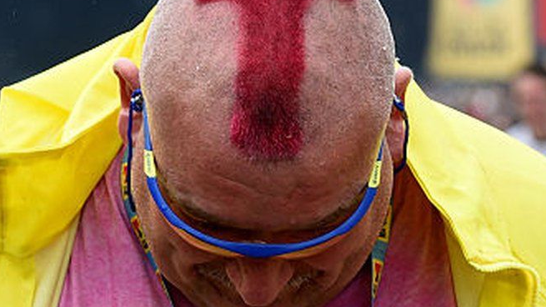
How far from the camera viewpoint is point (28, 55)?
31.8 feet

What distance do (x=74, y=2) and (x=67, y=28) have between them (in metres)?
0.09

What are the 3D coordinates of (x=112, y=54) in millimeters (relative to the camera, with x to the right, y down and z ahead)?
(-253, -155, 4821)

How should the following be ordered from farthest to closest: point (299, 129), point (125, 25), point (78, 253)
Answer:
point (125, 25) > point (78, 253) > point (299, 129)

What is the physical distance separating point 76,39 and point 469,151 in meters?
4.99

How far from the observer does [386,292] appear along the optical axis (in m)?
4.55

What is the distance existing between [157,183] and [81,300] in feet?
1.58

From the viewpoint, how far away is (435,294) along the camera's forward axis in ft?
15.0

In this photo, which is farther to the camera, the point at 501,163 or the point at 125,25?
the point at 125,25

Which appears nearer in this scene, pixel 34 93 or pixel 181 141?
pixel 181 141

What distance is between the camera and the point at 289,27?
382 centimetres

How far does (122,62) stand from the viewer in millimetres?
4309

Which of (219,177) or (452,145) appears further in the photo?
(452,145)

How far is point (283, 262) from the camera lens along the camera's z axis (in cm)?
404

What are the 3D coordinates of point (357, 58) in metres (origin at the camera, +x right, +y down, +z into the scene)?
(0.11, -0.12, 3.87)

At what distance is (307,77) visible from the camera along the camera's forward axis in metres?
3.77

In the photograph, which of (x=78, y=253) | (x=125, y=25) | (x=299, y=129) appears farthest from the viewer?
(x=125, y=25)

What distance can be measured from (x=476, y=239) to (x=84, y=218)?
64 cm

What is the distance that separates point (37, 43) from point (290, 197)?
5702mm

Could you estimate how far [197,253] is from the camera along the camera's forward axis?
407cm

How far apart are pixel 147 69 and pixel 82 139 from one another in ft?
2.01

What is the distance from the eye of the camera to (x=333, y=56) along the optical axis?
383 centimetres

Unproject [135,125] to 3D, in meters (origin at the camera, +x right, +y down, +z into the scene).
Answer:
(-0.19, -0.04, 4.30)
